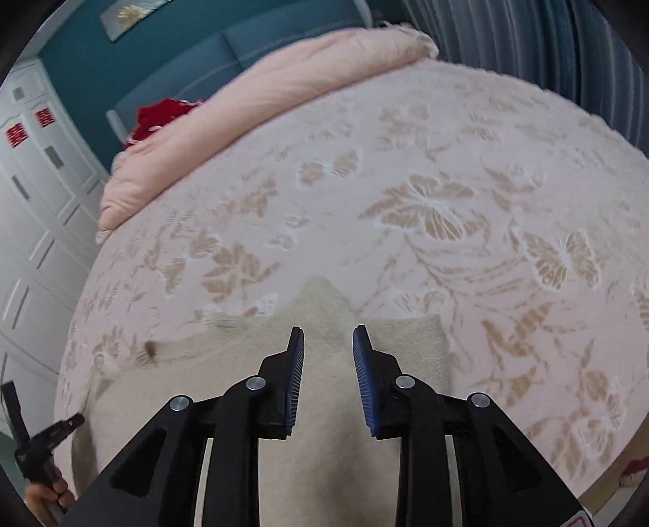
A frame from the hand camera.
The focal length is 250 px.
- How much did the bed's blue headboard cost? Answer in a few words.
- Can't tell from the photo.
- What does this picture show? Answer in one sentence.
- Two black gripper jaws are held over a beige cloth lying on a bed with a pale pink butterfly-and-leaf patterned cover, in a bedroom with white wardrobe doors and a teal wall.
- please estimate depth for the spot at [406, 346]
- 177 millimetres
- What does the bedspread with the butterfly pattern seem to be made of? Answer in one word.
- Fabric
